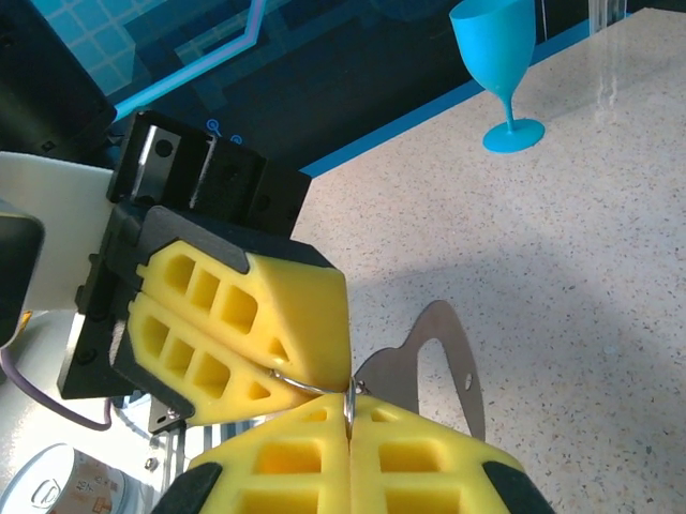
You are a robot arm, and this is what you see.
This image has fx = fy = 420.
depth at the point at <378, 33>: 63.8 centimetres
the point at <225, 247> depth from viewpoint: 11.0 centimetres
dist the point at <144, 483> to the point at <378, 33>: 65.4 centimetres
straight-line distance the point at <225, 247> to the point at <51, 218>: 6.8 centimetres
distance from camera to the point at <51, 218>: 13.4 centimetres
